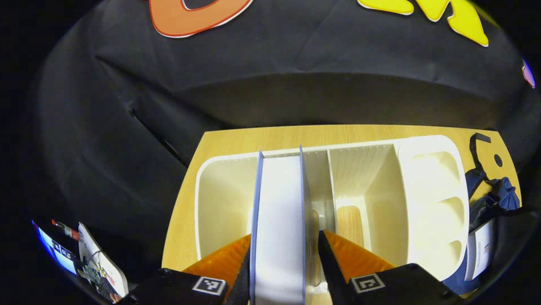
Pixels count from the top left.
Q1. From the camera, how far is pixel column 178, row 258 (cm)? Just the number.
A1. 31.8

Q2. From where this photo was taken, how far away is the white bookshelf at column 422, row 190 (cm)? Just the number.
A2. 14.7

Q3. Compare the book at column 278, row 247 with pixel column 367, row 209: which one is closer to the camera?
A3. book at column 278, row 247

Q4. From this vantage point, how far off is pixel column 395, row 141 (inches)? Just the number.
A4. 6.6

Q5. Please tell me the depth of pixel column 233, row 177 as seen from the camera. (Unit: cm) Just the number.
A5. 23.7

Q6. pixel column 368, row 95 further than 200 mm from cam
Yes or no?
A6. yes

